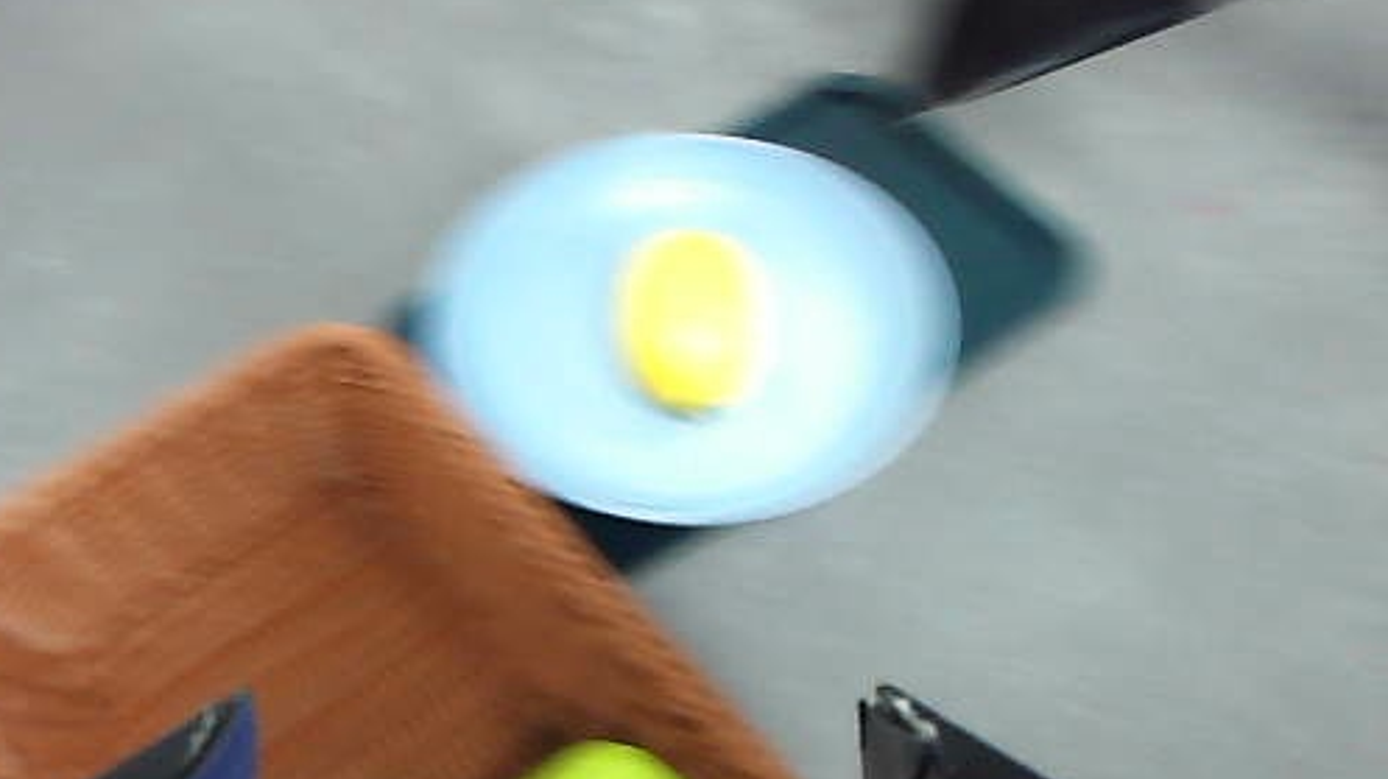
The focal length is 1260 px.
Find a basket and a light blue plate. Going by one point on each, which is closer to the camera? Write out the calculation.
Basket: pixel (303, 543), depth: about 49.2 cm
Light blue plate: pixel (520, 294), depth: about 55.2 cm
Comparison: 49.2 < 55.2
Answer: basket
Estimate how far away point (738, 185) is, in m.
0.57
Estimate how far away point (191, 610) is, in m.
0.48
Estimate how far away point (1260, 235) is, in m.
0.54
